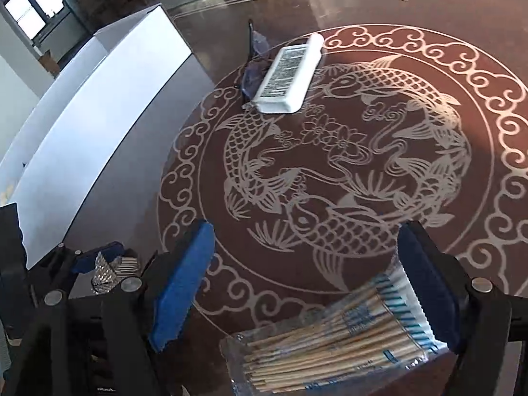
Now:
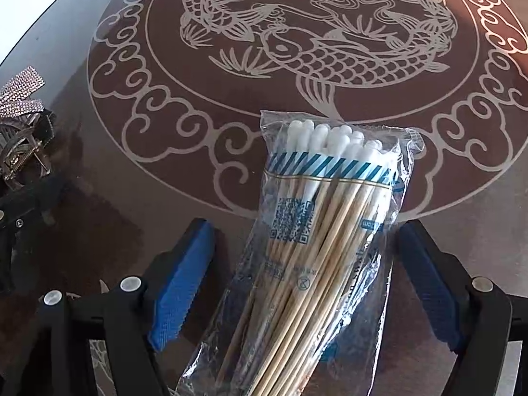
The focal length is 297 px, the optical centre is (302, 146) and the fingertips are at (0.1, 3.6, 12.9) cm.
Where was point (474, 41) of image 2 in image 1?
[487, 169]
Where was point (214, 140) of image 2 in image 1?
[254, 303]
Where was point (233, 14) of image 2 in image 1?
[264, 182]
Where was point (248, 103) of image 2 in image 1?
[277, 275]
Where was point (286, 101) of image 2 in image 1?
[304, 273]
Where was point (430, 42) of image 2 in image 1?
[437, 189]
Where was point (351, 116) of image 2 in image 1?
[354, 285]
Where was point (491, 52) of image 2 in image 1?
[505, 180]
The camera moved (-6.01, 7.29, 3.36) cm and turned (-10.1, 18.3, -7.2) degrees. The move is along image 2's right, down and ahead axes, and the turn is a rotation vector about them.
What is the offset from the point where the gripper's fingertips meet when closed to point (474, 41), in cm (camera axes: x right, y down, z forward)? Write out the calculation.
In image 1: (487, 169)
Lens distortion: too large to triangulate
Estimated depth ≈ 18.5 cm
Right of the camera ≈ 12.8 cm
Down from the camera ≈ -7.8 cm
Offset = (right, down, depth) - fingertips = (12.8, -7.8, 18.5) - (0.1, 3.6, 12.9) = (12.7, -11.4, 5.6) cm
Is that point where the fingertips would close? no
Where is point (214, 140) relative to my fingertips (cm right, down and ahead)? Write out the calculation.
In image 1: (254, 303)
Lens distortion: too large to triangulate
Estimated depth ≈ 14.8 cm
Right of the camera = (x - centre x) × depth / focal length = (214 - 302) × 14.8 / 297 = -4.4 cm
Down from the camera = (y - centre y) × depth / focal length = (140 - 146) × 14.8 / 297 = -0.3 cm
Offset = (right, down, depth) - fingertips = (-4.4, -0.3, 14.8) - (0.1, 3.6, 12.9) = (-4.5, -3.9, 1.9) cm
Is that point where the fingertips would close? no
